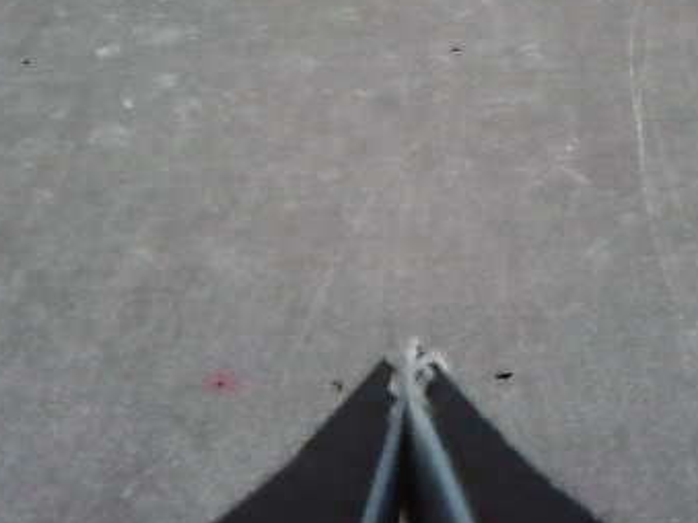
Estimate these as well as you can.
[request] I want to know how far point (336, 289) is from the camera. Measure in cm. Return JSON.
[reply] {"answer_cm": 33.6}
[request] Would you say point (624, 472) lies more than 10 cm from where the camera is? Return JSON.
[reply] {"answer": true}
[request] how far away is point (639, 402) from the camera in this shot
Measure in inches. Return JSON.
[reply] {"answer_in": 11.2}
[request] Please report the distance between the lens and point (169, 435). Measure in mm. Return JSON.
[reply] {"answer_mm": 286}
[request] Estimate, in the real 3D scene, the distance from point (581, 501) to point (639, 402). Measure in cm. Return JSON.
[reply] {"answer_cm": 4.3}
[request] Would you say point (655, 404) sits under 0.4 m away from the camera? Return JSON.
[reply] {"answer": true}
